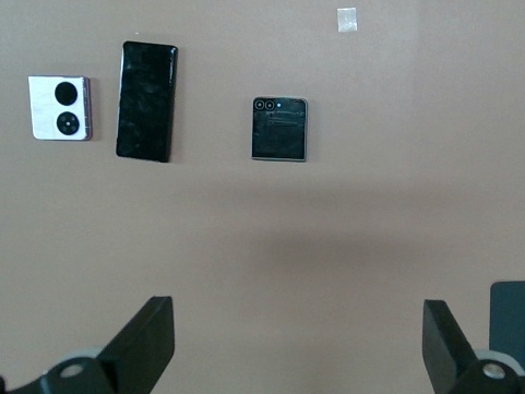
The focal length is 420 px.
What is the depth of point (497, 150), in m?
0.562
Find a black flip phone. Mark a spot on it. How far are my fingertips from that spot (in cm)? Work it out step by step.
Where the fingertips would meet: at (299, 308), depth ~ 16.4 cm
Black flip phone: at (146, 81), depth ~ 56.0 cm
Ahead = object depth - fingertip depth = 56.0 - 16.4 = 39.6 cm
Right of the fingertips ~ -22.9 cm
Down from the fingertips ~ -15.2 cm
Total distance = sqrt(ahead**2 + right**2 + down**2) = sqrt(39.6**2 + (-22.9)**2 + (-15.2)**2) = 48.2 cm
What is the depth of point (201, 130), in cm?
57.7
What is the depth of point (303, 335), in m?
0.608
